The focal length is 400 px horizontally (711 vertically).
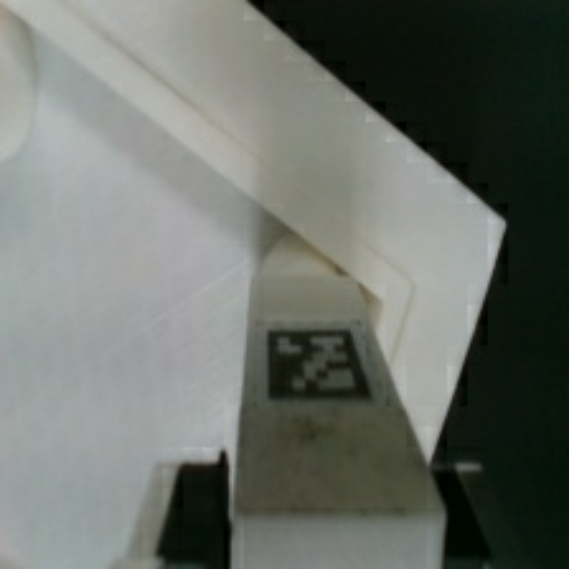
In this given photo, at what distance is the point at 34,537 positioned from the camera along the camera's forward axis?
16.0cm

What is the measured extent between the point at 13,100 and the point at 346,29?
0.109 m

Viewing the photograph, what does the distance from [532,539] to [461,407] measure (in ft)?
0.162

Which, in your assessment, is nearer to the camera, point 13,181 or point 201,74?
point 201,74

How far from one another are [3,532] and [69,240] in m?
0.076

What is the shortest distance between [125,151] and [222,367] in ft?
0.178

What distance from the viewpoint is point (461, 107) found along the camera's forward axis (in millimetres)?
139

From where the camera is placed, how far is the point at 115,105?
134 mm

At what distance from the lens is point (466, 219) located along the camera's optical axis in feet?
0.386

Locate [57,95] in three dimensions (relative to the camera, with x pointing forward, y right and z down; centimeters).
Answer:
(13.4, -7.7, -3.4)

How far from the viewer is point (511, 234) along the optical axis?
147 mm

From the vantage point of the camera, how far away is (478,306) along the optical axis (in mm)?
122

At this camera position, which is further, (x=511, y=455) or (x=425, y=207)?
(x=511, y=455)

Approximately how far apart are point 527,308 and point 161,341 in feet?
0.449

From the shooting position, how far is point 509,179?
0.471ft

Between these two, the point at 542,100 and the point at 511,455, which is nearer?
the point at 542,100

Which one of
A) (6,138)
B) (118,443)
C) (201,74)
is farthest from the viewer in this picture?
(118,443)

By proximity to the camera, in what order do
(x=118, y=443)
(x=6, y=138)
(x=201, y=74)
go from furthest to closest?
(x=118, y=443) → (x=6, y=138) → (x=201, y=74)

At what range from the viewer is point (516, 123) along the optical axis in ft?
0.462

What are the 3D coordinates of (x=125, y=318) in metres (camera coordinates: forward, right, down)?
(0.146, -0.059, 0.008)

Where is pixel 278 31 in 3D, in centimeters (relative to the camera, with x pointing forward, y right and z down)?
(10.7, -0.3, -3.7)

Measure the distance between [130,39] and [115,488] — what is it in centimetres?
10.0

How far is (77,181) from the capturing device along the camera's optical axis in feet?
0.454
